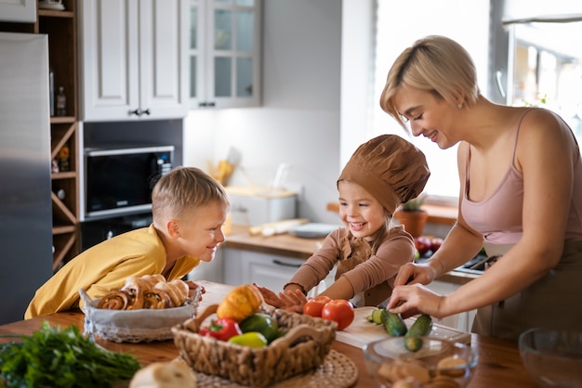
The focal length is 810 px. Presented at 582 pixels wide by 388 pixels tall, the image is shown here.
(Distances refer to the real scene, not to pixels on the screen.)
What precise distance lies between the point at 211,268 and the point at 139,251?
2.24 metres

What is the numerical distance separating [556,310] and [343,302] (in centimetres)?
53

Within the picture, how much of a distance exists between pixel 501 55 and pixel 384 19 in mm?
740

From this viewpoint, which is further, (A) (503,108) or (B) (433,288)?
(B) (433,288)

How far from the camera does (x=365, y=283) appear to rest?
7.41 feet

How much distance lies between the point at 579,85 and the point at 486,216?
2246 mm

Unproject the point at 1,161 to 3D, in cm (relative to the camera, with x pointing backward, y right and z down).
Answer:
(-339, -121, -14)

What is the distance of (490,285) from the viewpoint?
1.82 metres

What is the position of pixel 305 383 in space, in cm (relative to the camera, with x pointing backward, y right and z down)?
(-157, 3, 37)

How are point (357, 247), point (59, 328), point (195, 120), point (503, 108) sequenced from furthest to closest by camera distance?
point (195, 120) > point (357, 247) > point (503, 108) > point (59, 328)

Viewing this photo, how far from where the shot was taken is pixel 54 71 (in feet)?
12.6

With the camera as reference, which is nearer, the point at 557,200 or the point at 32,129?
the point at 557,200

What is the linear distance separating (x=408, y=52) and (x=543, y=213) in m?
0.50

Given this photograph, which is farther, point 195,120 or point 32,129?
point 195,120

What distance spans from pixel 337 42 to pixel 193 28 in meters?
0.79

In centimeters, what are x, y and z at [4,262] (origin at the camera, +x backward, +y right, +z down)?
(-344, -121, 29)

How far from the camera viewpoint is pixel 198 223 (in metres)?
2.28

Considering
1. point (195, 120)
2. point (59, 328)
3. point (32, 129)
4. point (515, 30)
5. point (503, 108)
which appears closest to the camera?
point (59, 328)

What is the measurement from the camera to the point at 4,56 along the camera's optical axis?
3.36 meters

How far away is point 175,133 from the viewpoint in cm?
445

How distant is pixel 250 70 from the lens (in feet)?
15.7

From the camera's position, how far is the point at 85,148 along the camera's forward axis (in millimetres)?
3953

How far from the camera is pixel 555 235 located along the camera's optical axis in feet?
5.88
